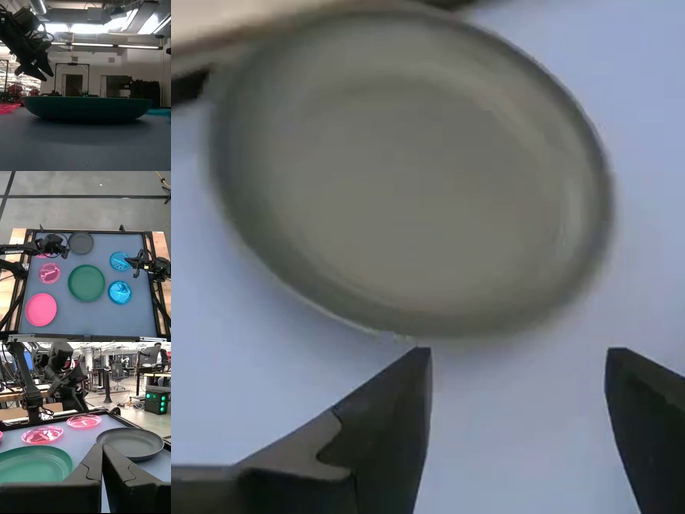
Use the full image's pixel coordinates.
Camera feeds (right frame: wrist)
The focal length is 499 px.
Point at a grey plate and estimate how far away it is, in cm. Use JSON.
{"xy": [413, 193], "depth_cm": 25.7}
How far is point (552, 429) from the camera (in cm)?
22.7
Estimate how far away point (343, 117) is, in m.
0.264
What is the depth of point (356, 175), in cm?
25.1
